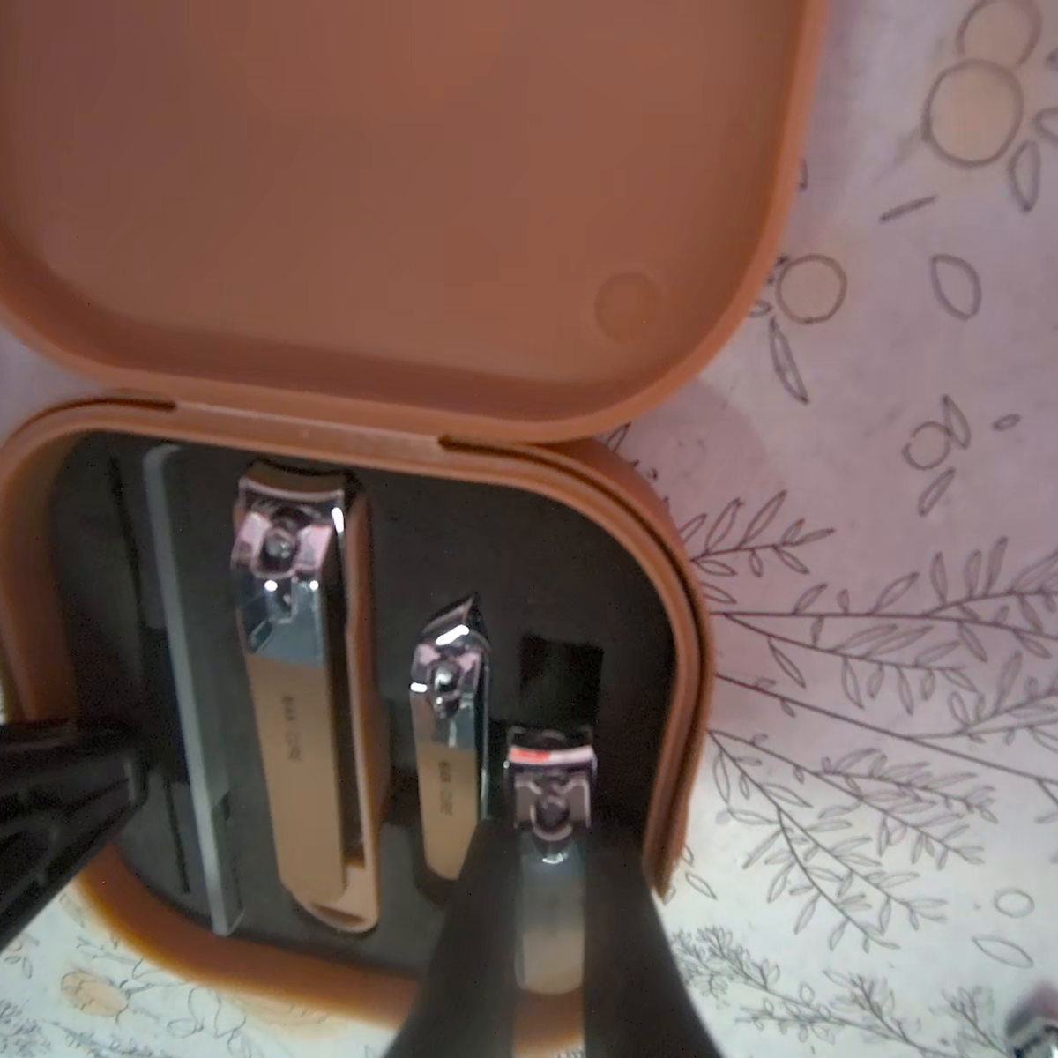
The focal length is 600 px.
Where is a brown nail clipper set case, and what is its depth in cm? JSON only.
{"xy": [383, 240], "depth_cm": 7.6}
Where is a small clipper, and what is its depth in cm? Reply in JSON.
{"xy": [448, 666], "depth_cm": 9.1}
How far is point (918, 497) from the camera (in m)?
0.086
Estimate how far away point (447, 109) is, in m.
0.072
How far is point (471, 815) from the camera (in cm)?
10.0
